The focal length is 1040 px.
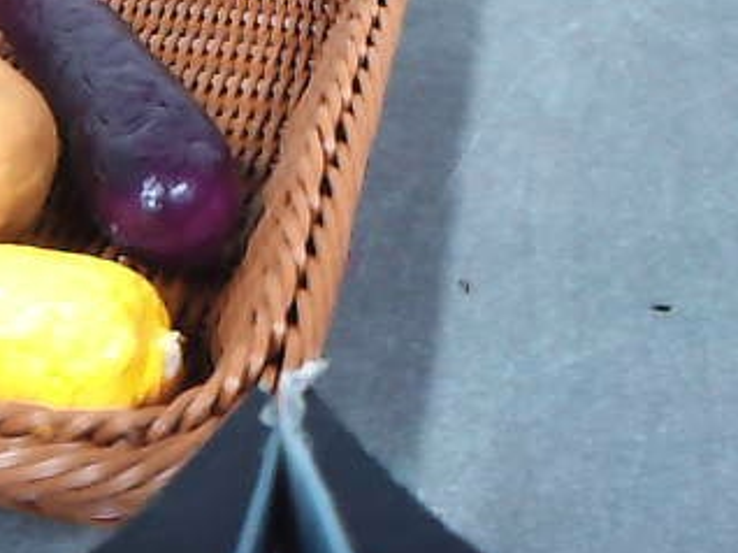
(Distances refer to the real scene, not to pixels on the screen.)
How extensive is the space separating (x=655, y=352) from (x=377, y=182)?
98 mm

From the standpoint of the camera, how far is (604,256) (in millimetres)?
308

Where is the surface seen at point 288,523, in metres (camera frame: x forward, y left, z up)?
(0.113, 0.009, -0.026)

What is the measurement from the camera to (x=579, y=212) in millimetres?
321

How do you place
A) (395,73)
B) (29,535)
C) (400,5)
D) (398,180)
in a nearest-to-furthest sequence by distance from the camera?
(29,535), (400,5), (398,180), (395,73)

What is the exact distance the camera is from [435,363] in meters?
0.28

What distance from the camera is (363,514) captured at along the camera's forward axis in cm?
9.5

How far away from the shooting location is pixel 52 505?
0.18 m

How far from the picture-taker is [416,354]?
10.96 inches

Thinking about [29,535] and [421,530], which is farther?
[29,535]

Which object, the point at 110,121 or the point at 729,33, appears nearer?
the point at 110,121

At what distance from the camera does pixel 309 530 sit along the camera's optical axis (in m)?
0.10

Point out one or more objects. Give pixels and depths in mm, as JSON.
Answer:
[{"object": "basket", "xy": [326, 94], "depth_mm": 259}]

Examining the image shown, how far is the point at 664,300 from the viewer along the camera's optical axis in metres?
0.29

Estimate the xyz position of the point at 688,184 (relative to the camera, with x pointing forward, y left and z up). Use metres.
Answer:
(0.331, -0.098, 0.029)

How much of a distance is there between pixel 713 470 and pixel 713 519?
13 mm

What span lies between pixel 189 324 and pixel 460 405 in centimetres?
7.2

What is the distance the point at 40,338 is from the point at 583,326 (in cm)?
14.7
